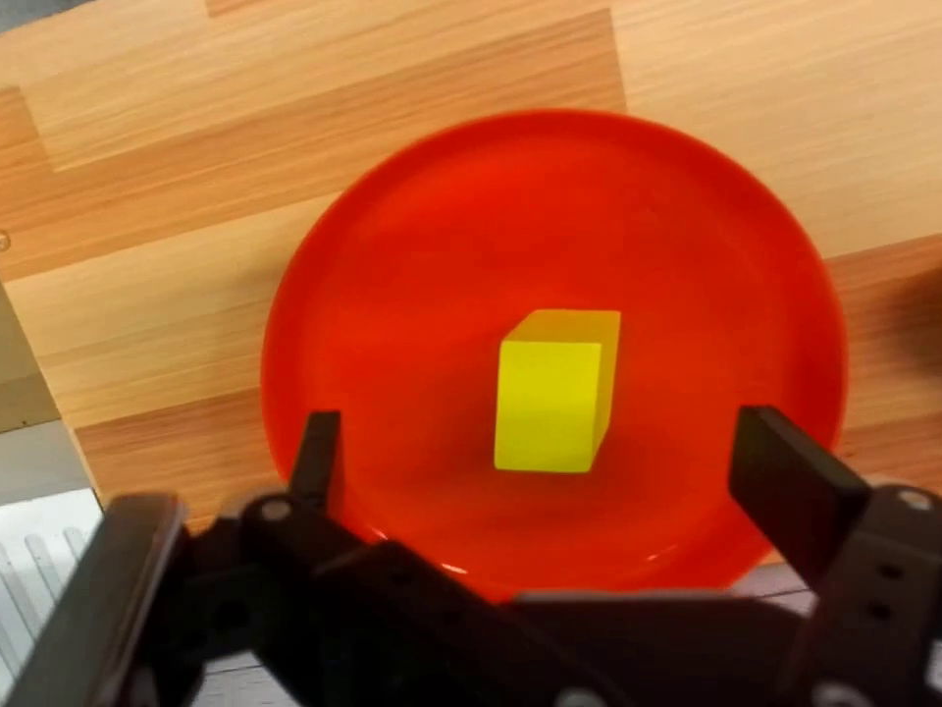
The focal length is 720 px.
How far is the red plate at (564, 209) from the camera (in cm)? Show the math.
Real span ≈ 18.6 cm
Edges: (262, 368), (843, 336)
Span in pixels = sqrt((843 - 262)^2 + (368 - 336)^2) = 582 px
Distance from the camera = focal length * real span / span in pixels = 720 * 18.6 / 582 = 23.0 cm
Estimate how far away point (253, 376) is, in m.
0.272
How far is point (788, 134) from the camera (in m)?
0.221
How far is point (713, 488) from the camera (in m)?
0.242
